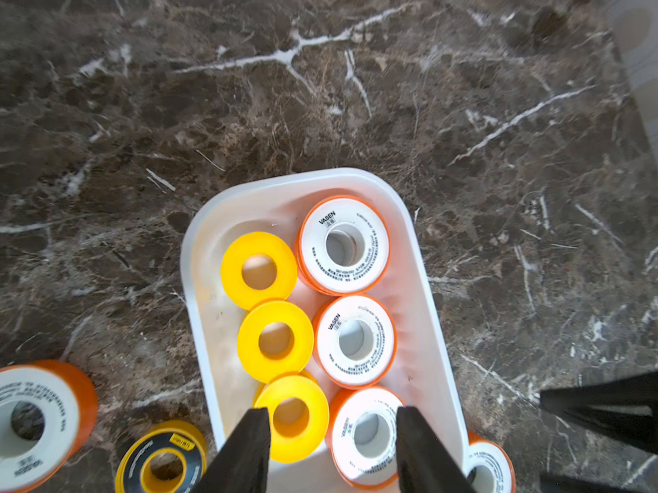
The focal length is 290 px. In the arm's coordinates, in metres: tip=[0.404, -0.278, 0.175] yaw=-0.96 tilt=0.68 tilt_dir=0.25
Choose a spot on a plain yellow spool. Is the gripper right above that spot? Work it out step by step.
Plain yellow spool: pixel (257, 243)
Where the gripper would land: (281, 354)
Gap right in the picture ~ -0.021 m
Gap up in the picture ~ 0.080 m
Picture right, in the arm's axes = (cos(yaw), sin(yaw)) = (cos(-0.96), sin(-0.96)) = (0.574, -0.819)
Picture up, in the arm's axes = (-sin(yaw), cos(yaw)) = (0.819, 0.574)
Move = gap right * picture right + gap up * picture up = -0.021 * (0.574, -0.819) + 0.080 * (0.819, 0.574) = (0.053, 0.063) m
New position = tip + move = (0.404, -0.278) + (0.053, 0.063) = (0.457, -0.215) m
Length of the move = sqrt(0.053**2 + 0.063**2) = 0.082 m
Lined up (within 0.02 m)? 0.082 >= 0.02, so no
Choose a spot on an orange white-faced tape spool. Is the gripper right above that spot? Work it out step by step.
Orange white-faced tape spool: pixel (341, 245)
Where the gripper would land: (281, 354)
Gap right in the picture ~ 0.043 m
Gap up in the picture ~ 0.079 m
Picture right, in the arm's axes = (cos(yaw), sin(yaw)) = (cos(-0.96), sin(-0.96)) = (0.574, -0.819)
Picture up, in the arm's axes = (-sin(yaw), cos(yaw)) = (0.819, 0.574)
Move = gap right * picture right + gap up * picture up = 0.043 * (0.574, -0.819) + 0.079 * (0.819, 0.574) = (0.089, 0.010) m
New position = tip + move = (0.404, -0.278) + (0.089, 0.010) = (0.493, -0.268) m
Length of the move = sqrt(0.089**2 + 0.010**2) = 0.090 m
Lined up (within 0.02 m)? 0.090 >= 0.02, so no
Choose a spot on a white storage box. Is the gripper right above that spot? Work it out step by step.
White storage box: pixel (269, 205)
Where the gripper would land: (281, 354)
Gap right in the picture ~ -0.014 m
Gap up in the picture ~ 0.106 m
Picture right, in the arm's axes = (cos(yaw), sin(yaw)) = (cos(-0.96), sin(-0.96)) = (0.574, -0.819)
Picture up, in the arm's axes = (-sin(yaw), cos(yaw)) = (0.819, 0.574)
Move = gap right * picture right + gap up * picture up = -0.014 * (0.574, -0.819) + 0.106 * (0.819, 0.574) = (0.079, 0.072) m
New position = tip + move = (0.404, -0.278) + (0.079, 0.072) = (0.483, -0.206) m
Length of the move = sqrt(0.079**2 + 0.072**2) = 0.107 m
Lined up (within 0.02 m)? 0.107 >= 0.02, so no
